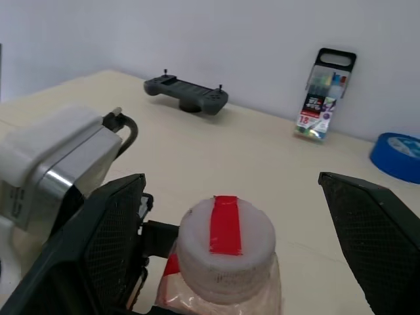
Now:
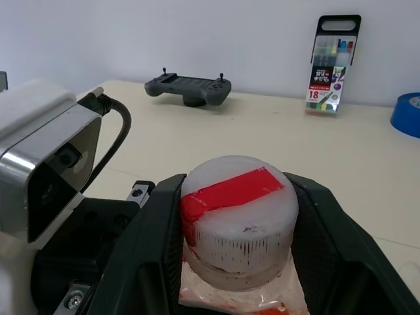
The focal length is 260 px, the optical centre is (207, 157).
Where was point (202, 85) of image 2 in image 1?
[200, 93]
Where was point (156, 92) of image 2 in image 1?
[154, 92]
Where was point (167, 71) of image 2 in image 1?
[167, 72]
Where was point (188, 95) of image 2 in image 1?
[185, 101]
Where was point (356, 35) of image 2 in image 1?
[349, 72]
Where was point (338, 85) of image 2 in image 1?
[327, 115]
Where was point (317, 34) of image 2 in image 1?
[316, 64]
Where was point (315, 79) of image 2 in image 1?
[308, 105]
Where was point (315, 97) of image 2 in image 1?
[305, 122]
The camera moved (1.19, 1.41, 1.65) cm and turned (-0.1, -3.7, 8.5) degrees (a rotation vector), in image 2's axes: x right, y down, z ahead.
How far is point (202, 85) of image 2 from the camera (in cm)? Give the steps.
Match in image 1: (200, 93)
Lens distortion: small
Without the rotation = (200, 93) rotated by (0.1, 3.7, -8.5) degrees = (207, 93)
Disparity in y = 93 - 85 = 8 px, too small to triangulate
Depth by eye ≈ 60.6 cm
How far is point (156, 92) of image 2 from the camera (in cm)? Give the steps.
Match in image 1: (154, 92)
Lens distortion: small
Without the rotation = (154, 92) rotated by (0.1, 3.7, -8.5) degrees = (162, 100)
Disparity in y = 100 - 92 = 8 px, too small to triangulate
Depth by eye ≈ 63.5 cm
